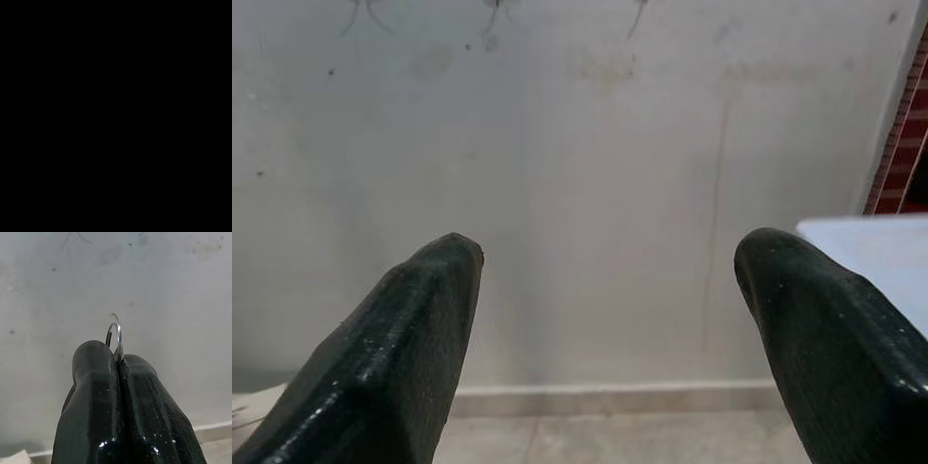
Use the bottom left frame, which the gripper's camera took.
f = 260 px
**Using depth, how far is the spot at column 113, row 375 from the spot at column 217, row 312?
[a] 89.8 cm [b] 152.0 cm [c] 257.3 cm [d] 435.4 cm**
[a]

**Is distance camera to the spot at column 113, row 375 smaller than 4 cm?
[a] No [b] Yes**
[a]

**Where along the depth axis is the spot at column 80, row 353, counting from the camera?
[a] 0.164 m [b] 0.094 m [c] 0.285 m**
[b]

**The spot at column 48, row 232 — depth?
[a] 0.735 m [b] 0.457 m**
[a]

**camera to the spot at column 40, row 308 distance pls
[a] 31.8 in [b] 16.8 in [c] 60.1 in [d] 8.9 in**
[a]

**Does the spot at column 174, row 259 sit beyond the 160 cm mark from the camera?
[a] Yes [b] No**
[b]

